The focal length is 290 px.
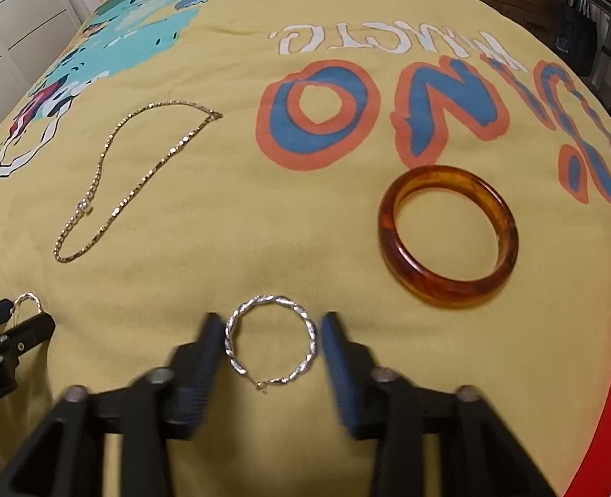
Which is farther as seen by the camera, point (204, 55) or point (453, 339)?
point (204, 55)

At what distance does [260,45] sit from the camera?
0.792 ft

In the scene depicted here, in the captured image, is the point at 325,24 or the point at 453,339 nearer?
the point at 453,339

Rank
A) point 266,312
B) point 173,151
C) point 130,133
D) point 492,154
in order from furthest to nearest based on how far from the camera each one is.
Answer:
point 130,133
point 173,151
point 492,154
point 266,312

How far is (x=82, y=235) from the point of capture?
5.89 inches

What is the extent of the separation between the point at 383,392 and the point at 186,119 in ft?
0.683

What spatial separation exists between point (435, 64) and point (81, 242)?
0.985ft

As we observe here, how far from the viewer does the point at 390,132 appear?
16.0 centimetres

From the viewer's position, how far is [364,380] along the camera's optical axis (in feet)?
0.255

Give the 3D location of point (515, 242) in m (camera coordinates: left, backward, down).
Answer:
(-0.103, -0.115, -0.002)

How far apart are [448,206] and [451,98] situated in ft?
0.310

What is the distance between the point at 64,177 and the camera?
18.5 cm

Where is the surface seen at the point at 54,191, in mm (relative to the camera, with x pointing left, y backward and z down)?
(215, -179, -50)

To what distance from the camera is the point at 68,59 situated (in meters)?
0.467

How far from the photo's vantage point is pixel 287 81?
195 mm

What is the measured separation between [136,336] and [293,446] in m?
0.086

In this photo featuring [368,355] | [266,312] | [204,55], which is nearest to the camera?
[368,355]

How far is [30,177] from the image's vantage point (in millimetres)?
204

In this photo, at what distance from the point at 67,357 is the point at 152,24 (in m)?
0.634

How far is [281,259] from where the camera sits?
12.9 centimetres

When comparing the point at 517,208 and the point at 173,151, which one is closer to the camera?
the point at 517,208

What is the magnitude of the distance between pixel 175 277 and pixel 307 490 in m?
0.112

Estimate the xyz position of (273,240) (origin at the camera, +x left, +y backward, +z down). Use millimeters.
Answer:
(15, -134, -4)
